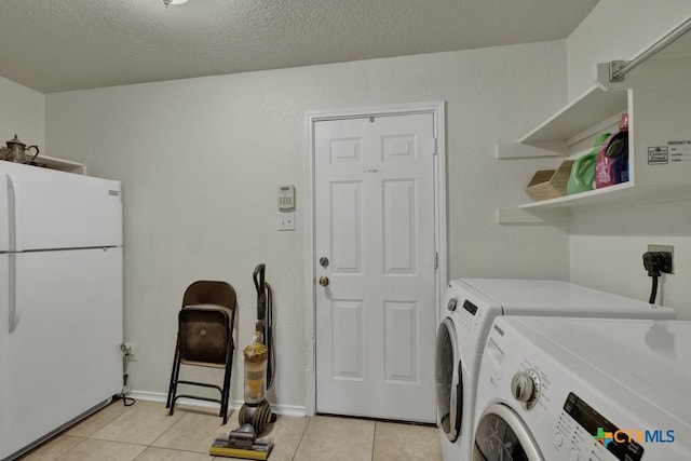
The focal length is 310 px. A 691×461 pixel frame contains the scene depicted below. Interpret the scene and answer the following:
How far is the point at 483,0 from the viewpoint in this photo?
157cm

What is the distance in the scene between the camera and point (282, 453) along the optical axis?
68.8 inches

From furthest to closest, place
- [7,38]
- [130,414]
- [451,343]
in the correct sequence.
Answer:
1. [130,414]
2. [7,38]
3. [451,343]

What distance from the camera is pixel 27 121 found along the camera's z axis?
242 centimetres

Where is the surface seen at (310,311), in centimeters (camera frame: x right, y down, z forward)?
(-24, 55, 211)

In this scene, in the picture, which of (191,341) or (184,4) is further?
(191,341)

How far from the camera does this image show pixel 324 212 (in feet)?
6.98

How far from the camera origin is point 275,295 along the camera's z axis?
7.15 ft

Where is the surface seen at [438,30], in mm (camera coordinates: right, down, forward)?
(535, -1144, 1794)

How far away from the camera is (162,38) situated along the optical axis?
184 centimetres

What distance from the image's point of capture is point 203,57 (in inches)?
80.7

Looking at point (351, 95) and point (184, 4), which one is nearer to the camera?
point (184, 4)

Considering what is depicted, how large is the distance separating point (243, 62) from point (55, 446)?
2.61m

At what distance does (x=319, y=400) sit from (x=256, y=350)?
594 mm

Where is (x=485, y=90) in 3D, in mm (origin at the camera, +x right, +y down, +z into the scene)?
(878, -882, 1969)

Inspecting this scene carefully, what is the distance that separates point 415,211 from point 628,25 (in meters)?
1.29

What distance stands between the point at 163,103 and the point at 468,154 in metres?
2.22

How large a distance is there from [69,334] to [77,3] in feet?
6.10

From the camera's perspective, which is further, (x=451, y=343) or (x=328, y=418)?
(x=328, y=418)

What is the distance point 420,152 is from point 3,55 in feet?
8.95

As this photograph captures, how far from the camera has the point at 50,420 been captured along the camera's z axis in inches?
72.2

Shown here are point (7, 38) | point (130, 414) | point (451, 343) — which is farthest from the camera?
point (130, 414)

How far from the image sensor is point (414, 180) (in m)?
2.03
